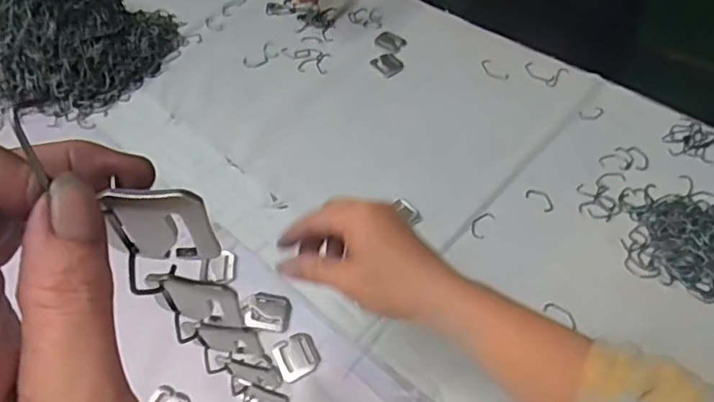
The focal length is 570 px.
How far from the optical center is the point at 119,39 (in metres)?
0.75

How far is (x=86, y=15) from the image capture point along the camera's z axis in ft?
2.40

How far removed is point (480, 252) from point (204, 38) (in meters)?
0.49

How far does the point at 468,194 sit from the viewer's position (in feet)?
1.99

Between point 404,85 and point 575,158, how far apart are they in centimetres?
22.7

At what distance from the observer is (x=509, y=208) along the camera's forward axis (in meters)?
0.59

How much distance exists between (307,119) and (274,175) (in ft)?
0.30

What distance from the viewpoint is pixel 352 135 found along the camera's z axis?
672mm

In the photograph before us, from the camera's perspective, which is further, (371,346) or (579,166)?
(579,166)

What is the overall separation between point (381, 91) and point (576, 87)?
0.24 m

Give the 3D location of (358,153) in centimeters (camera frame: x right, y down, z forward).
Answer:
(0.2, -5.5, 65.6)

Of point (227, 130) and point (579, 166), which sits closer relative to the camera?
point (579, 166)

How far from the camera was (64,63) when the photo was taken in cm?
71.2

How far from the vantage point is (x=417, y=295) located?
13.62 inches

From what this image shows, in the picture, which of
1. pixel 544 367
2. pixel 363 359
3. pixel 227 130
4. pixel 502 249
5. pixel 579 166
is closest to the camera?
pixel 544 367

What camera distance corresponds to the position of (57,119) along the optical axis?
2.341 ft

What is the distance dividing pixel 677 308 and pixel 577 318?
0.297 feet

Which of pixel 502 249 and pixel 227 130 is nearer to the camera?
pixel 502 249

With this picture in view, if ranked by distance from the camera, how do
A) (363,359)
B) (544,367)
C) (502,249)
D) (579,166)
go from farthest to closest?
(579,166) → (502,249) → (363,359) → (544,367)

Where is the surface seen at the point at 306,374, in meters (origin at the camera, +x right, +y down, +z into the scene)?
(-0.044, 0.150, 0.497)

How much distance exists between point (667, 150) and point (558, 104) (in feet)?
0.42

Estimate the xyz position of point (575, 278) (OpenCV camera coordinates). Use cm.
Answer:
(20.6, 7.3, 54.2)

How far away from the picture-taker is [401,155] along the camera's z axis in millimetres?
643
